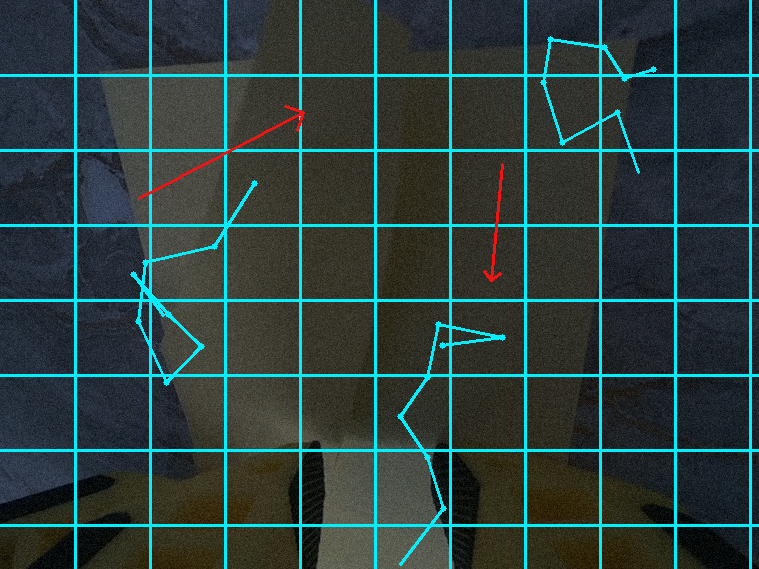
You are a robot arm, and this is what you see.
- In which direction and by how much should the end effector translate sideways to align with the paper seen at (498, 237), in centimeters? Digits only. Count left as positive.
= -1.7
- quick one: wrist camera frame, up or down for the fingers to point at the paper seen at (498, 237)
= up
